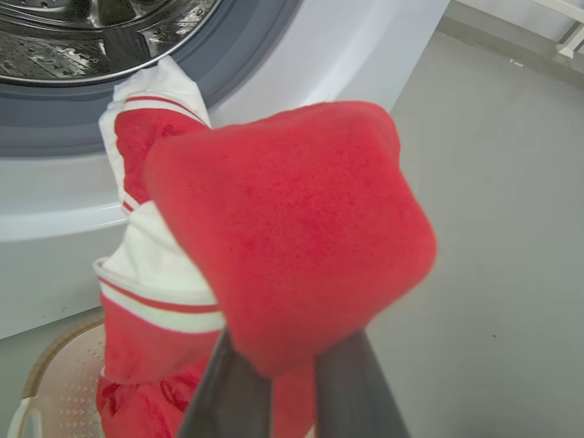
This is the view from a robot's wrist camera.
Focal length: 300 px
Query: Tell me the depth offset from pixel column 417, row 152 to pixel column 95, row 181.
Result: -53.4 centimeters.
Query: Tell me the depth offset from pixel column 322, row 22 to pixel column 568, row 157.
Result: 67.0 centimeters.
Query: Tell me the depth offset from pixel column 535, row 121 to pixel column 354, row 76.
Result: -72.0 centimeters.
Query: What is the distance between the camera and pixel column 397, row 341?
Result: 52.2 centimeters.
